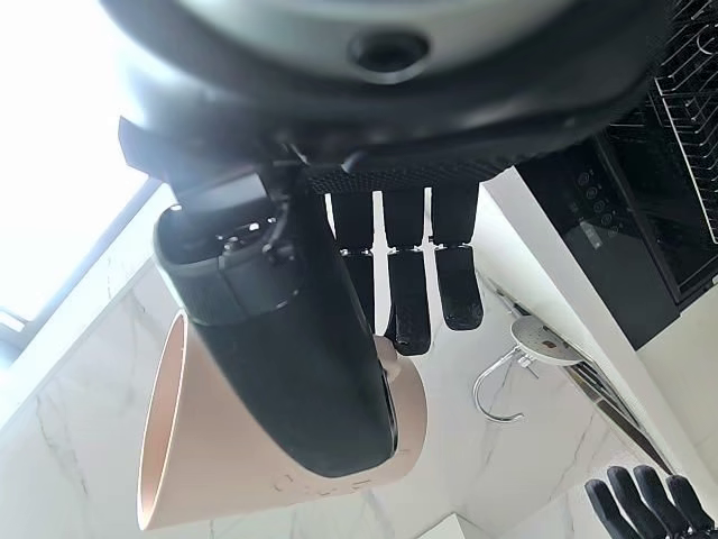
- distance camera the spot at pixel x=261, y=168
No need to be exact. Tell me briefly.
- Relative to the camera, the spot at pixel x=261, y=168 sits at a depth of 6 cm.
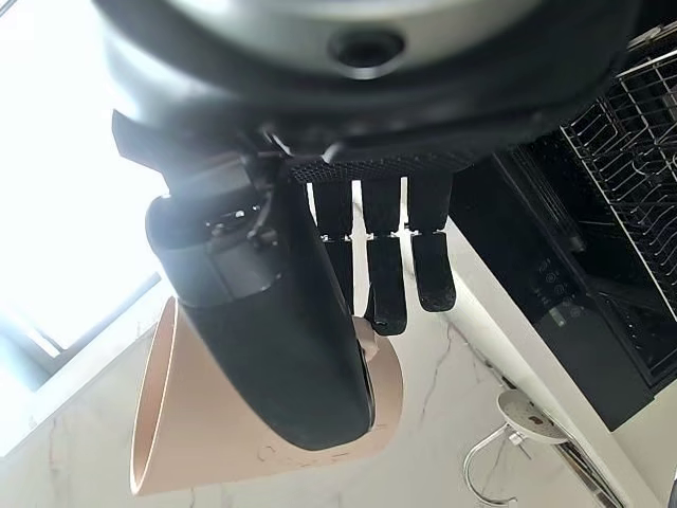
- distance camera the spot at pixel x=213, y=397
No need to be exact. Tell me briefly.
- Relative to the camera, the spot at pixel x=213, y=397 sits at a depth of 12 cm.
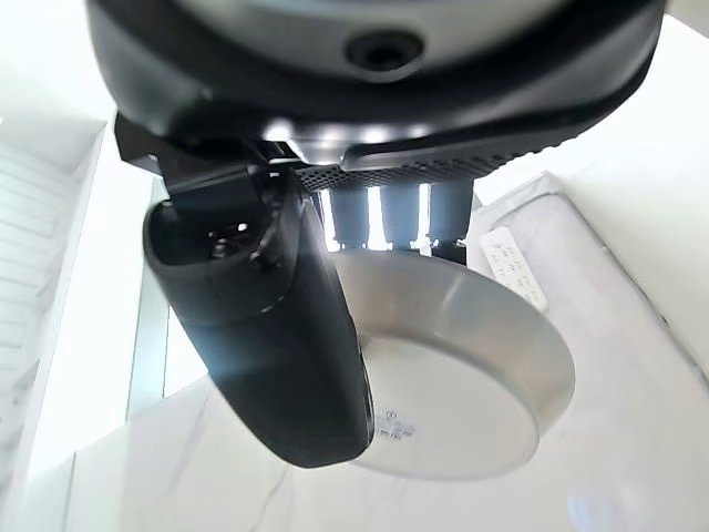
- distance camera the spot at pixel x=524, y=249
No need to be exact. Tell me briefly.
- Relative to the camera, the spot at pixel x=524, y=249 sits at a depth of 71 cm.
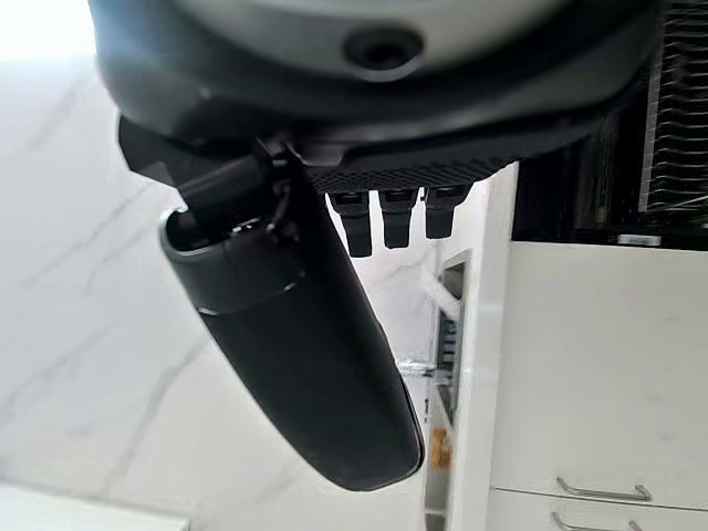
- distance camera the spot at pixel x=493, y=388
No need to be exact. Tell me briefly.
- Relative to the camera, the spot at pixel x=493, y=388 sits at a depth of 46 cm.
